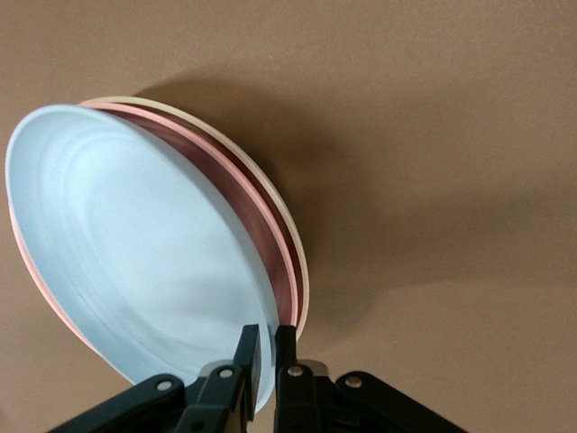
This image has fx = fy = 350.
The point at <62, 242> appears at a camera distance of 0.205 metres.
The front-to-back separation from the point at <181, 114> back to the point at <255, 414> is 0.103 metres.
The camera is separated from the point at <33, 273> by 0.205 metres.
Weighing the point at <162, 253> against the point at <14, 149> for camera distance, the nearer is the point at <14, 149>.
In camera coordinates, the point at <298, 317> has a depth of 0.175 metres.
Measured point to point, the point at <14, 149> and the point at <62, 242> are 0.064 metres apart.
